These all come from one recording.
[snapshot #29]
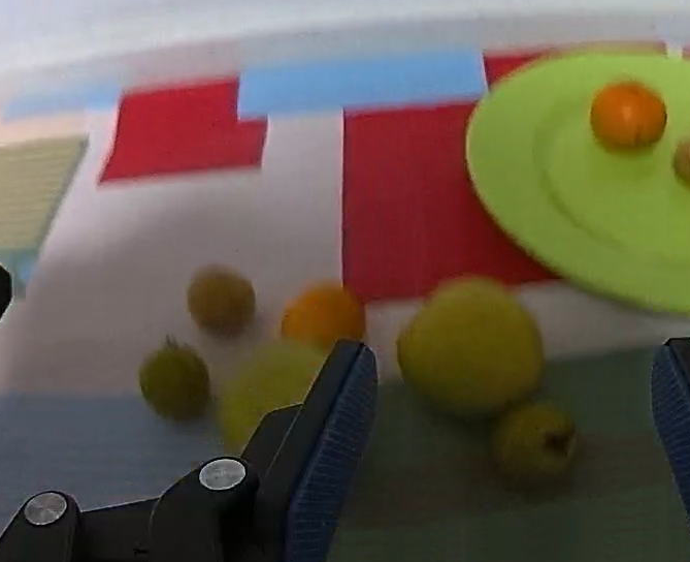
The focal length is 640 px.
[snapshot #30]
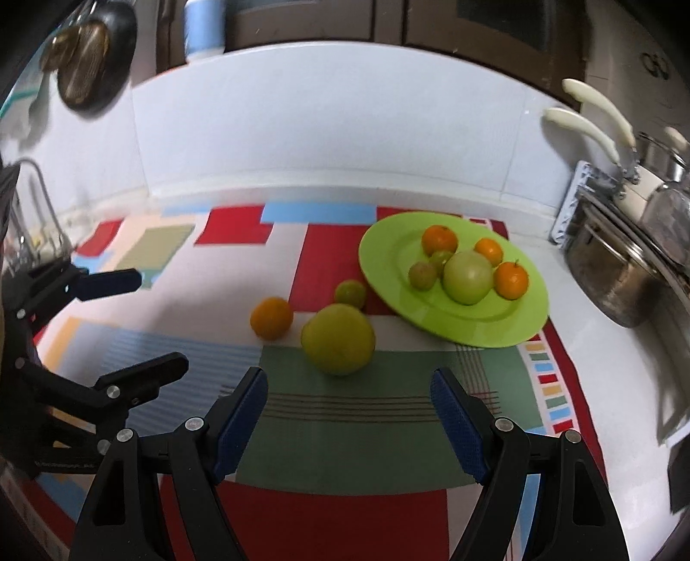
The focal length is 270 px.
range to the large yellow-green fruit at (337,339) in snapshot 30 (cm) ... 17
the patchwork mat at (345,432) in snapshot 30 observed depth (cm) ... 16
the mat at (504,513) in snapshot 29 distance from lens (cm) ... 20
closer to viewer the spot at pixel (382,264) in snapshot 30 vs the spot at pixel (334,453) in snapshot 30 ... spot at pixel (334,453) in snapshot 30
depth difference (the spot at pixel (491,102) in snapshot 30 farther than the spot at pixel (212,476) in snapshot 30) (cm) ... 19
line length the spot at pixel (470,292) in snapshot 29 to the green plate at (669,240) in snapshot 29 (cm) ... 12
